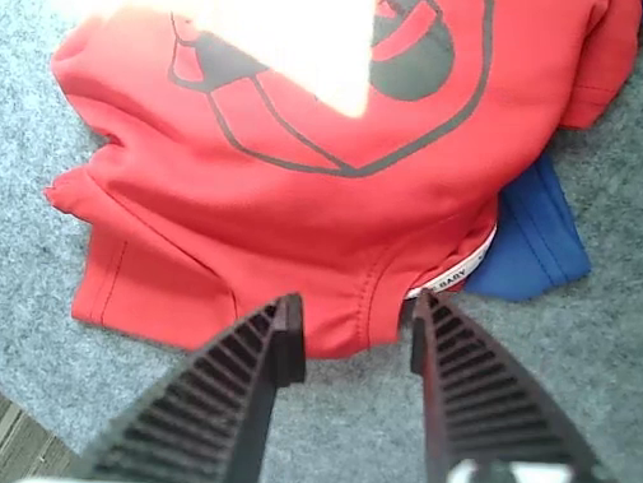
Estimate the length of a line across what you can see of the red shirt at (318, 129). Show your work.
Real size ≈ 20.4 cm
Edges: (75, 110), (544, 147)
Size in pixels = sqrt((544 - 75)^2 + (147 - 110)^2) = 470 px
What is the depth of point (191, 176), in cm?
23.1
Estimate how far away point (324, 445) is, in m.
0.275
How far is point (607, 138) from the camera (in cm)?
25.5
